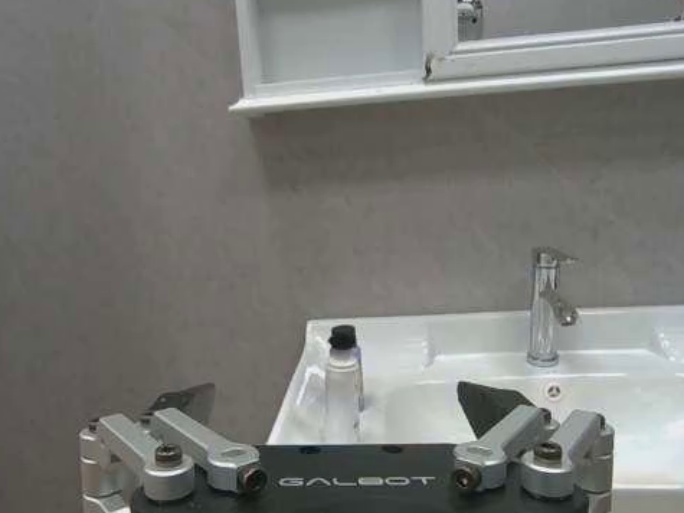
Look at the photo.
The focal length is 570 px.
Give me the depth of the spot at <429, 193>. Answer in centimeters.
The spot at <429, 193> sits about 95.2 centimeters away.
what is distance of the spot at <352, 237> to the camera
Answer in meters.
The depth is 0.973 meters.
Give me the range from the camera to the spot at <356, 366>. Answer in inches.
Estimated at 25.9 inches.
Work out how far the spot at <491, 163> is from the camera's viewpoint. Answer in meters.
It's roughly 0.937 meters from the lens.
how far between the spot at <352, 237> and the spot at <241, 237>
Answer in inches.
I'd say 7.6 inches.
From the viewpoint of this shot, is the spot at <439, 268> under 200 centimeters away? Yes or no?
Yes.
